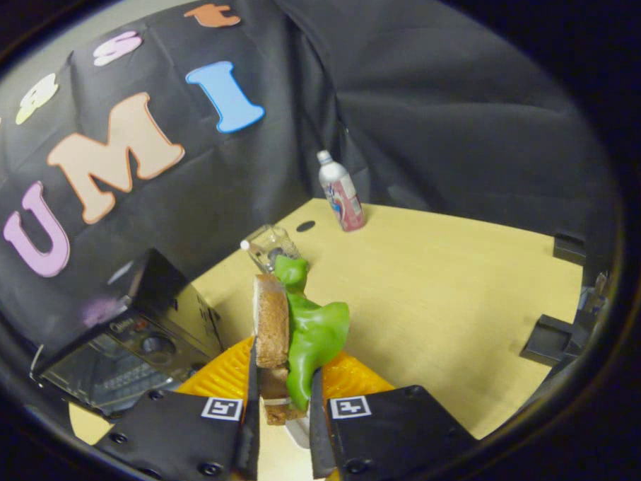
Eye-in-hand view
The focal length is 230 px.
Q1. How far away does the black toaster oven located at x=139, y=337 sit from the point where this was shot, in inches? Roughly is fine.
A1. Approx. 6 inches

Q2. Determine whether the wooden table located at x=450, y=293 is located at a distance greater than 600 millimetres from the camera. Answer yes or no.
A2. No

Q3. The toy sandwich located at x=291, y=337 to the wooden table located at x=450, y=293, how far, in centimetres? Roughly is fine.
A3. Approx. 22 centimetres

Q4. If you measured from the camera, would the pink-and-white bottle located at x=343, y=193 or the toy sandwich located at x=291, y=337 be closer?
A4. The toy sandwich

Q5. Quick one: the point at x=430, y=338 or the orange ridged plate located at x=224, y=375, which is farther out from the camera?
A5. The point at x=430, y=338

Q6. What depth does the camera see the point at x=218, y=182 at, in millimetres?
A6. Approx. 582 millimetres

